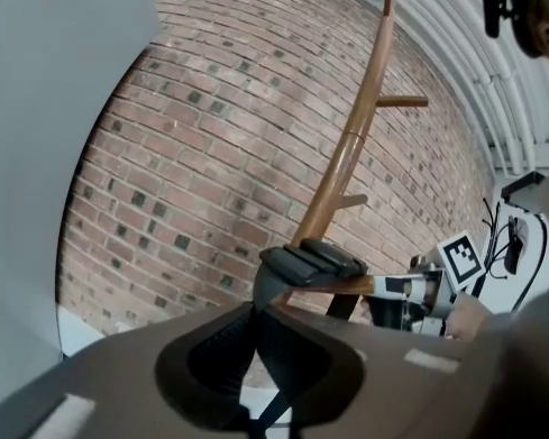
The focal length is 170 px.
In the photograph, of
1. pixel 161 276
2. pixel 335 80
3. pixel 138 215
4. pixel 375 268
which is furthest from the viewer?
pixel 375 268

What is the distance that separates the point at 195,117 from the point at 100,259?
0.564m

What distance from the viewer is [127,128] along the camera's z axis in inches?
14.46

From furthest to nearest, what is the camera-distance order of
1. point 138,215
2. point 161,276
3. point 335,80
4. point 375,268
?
point 375,268
point 335,80
point 161,276
point 138,215

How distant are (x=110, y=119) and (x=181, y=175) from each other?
326 millimetres

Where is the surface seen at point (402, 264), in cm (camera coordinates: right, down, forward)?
(59.6, 20.3, 68.3)

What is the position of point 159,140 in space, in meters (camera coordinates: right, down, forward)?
(-0.328, -0.234, 0.402)

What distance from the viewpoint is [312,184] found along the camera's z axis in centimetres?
52.8

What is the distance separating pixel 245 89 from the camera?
1.446 ft

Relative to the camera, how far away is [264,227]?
0.509 m

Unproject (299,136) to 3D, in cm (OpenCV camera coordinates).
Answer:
(8.0, -25.8, 49.8)

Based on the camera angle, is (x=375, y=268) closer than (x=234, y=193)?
No

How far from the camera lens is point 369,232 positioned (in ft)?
1.991

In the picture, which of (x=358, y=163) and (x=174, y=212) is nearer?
(x=174, y=212)

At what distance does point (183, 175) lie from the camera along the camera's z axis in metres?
0.433

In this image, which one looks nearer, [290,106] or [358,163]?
[290,106]

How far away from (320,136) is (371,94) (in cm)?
32.8

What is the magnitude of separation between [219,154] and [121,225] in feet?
1.233

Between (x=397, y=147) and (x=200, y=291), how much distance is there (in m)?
0.923

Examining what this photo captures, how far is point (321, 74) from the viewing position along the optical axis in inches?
19.29

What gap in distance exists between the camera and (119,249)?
0.404m

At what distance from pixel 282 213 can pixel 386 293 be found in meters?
0.366

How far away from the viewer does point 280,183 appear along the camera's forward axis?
503 millimetres
